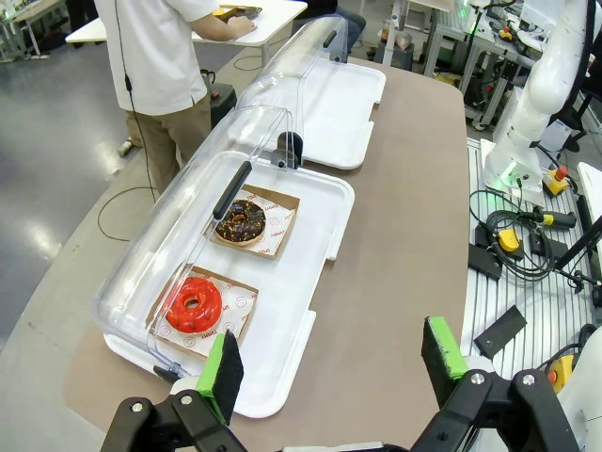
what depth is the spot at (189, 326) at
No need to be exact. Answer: around 19 inches
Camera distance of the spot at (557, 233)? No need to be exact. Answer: around 34 inches
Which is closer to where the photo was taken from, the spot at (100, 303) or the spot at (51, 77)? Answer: the spot at (100, 303)
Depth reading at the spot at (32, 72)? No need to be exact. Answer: around 97 inches
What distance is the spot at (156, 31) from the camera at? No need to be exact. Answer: around 30 inches
